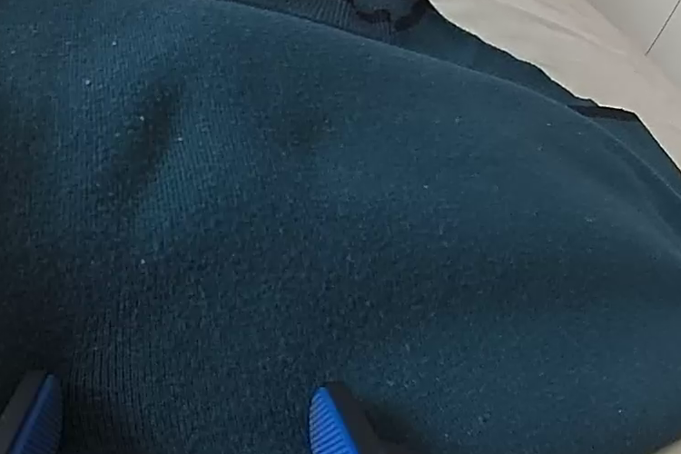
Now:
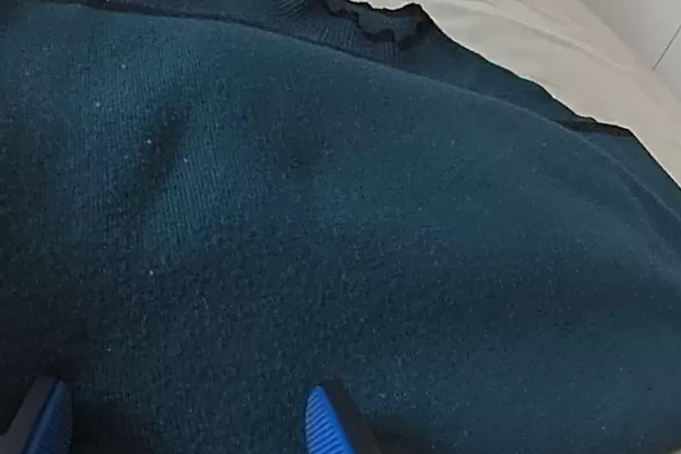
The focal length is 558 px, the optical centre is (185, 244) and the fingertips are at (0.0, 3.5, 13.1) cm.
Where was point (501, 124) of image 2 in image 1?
[505, 102]
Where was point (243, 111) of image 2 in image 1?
[240, 87]
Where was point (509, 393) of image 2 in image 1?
[525, 375]
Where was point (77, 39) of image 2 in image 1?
[65, 16]
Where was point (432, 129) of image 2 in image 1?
[435, 107]
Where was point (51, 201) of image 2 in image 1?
[37, 187]
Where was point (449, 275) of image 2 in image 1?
[460, 255]
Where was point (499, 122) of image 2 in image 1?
[503, 100]
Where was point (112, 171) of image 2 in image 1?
[102, 150]
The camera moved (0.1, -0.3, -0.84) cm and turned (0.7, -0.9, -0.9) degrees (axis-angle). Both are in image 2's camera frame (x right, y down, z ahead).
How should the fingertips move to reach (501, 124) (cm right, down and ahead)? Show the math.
Same point in image 1: (505, 102)
Lens distortion: too large to triangulate
Estimated depth ≈ 23.5 cm
Right of the camera ≈ 15.3 cm
Down from the camera ≈ -5.8 cm
Offset = (right, down, depth) - fingertips = (15.3, -5.8, 23.5) - (0.0, 3.5, 13.1) = (15.3, -9.3, 10.4) cm
Between the fingers? no
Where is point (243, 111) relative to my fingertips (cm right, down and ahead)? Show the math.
Same point in image 1: (240, 87)
Lens distortion: too large to triangulate
Estimated depth ≈ 18.8 cm
Right of the camera = (x - centre x) * depth / focal length = (243 - 185) * 18.8 / 558 = 2.0 cm
Down from the camera = (y - centre y) * depth / focal length = (111 - 244) * 18.8 / 558 = -4.5 cm
Offset = (right, down, depth) - fingertips = (2.0, -4.5, 18.8) - (0.0, 3.5, 13.1) = (2.0, -8.0, 5.7) cm
Between the fingers? no
